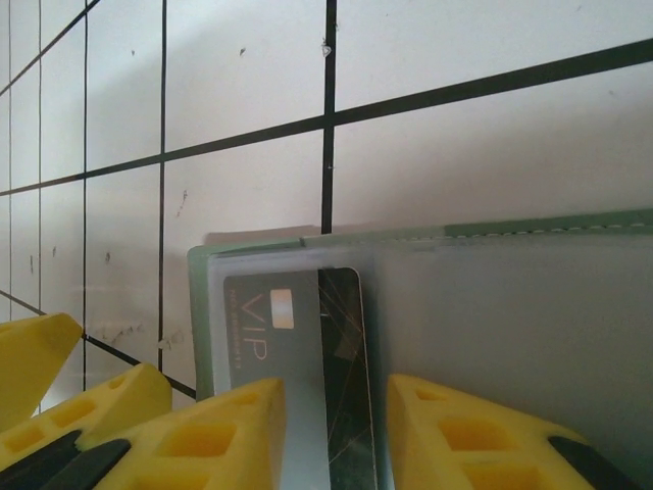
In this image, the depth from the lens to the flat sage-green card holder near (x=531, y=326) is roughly 8.1 centimeters.
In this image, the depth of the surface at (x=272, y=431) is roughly 7.8 centimeters.
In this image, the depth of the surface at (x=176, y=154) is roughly 17.4 centimeters.
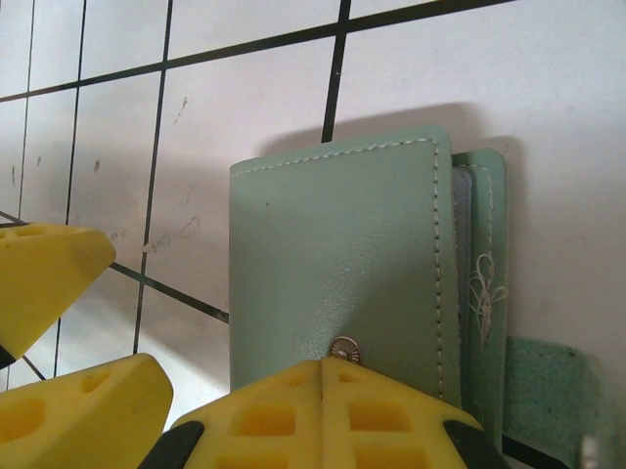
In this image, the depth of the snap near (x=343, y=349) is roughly 9.3 centimeters.
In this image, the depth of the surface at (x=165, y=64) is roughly 17.6 centimeters.
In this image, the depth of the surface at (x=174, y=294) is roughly 16.8 centimeters.
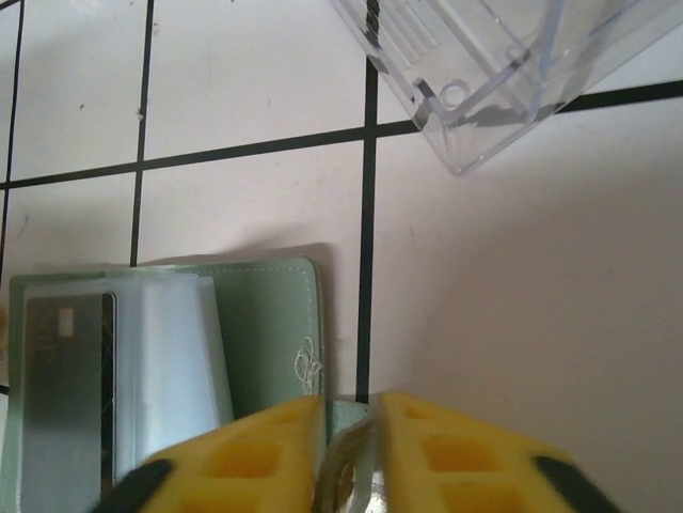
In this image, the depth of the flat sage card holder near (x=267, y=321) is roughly 13.4 centimeters.
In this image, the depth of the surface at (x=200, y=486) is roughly 5.8 centimeters.
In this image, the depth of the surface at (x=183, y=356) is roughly 14.1 centimeters.
